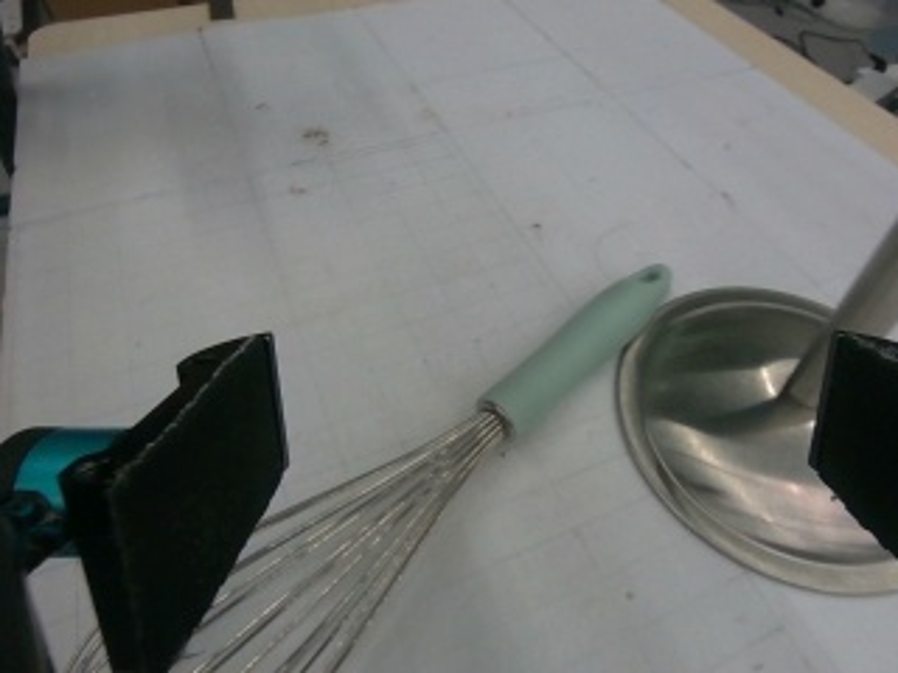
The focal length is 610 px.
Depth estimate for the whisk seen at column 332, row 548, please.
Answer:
Depth: 0.214 meters.
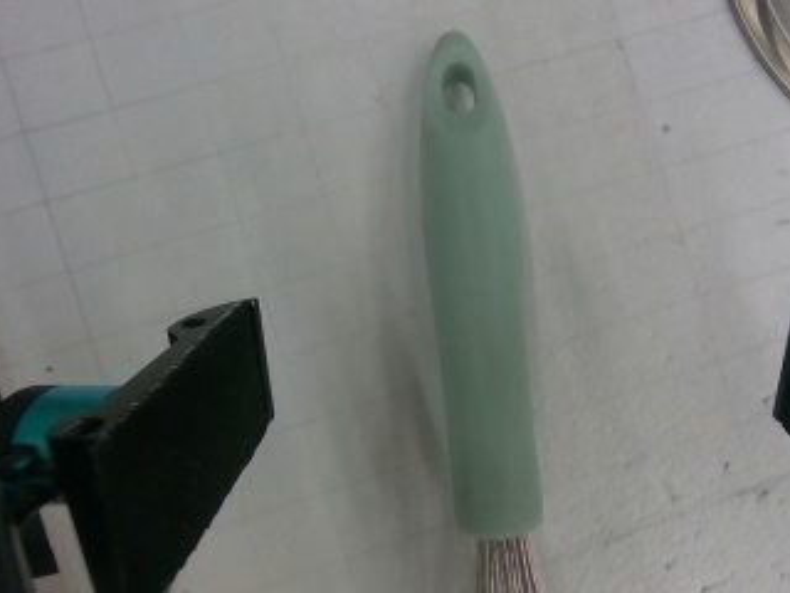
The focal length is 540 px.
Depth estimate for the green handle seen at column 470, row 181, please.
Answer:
Depth: 0.144 meters.
